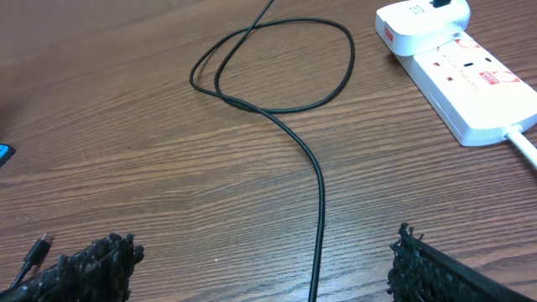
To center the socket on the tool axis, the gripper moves 16.3 centimeters to the right and 3.0 centimeters up.
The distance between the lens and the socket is 23.2 centimeters.
